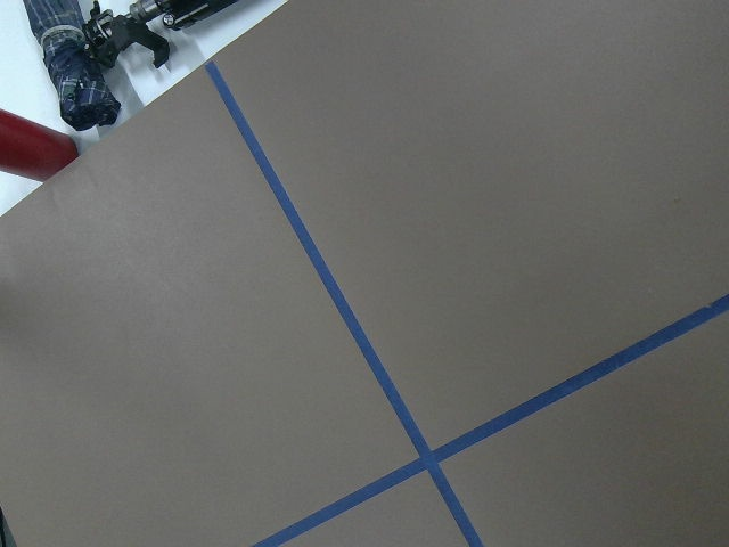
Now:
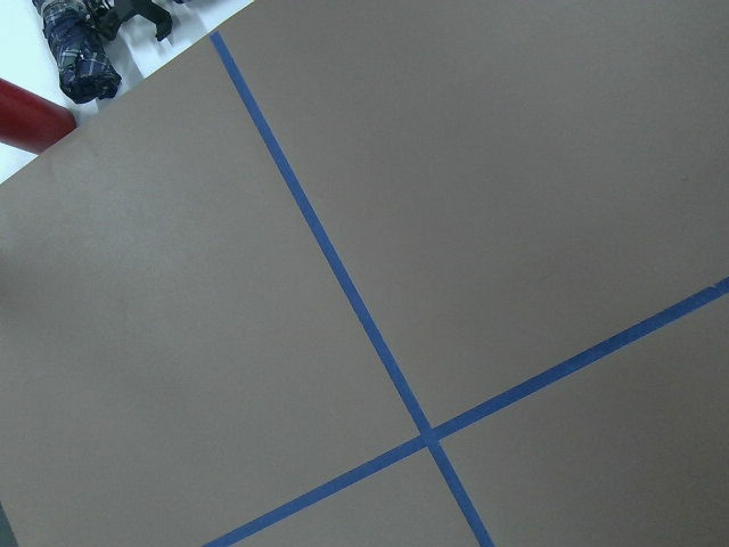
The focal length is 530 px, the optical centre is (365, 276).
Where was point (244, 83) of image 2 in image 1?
[239, 111]
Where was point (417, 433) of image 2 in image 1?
[416, 455]
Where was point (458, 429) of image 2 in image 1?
[457, 451]
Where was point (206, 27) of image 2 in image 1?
[204, 54]
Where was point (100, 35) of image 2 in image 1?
[100, 64]
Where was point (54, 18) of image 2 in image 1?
[53, 49]
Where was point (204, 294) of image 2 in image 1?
[204, 319]
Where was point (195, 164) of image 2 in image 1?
[193, 191]
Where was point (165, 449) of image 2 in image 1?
[168, 474]
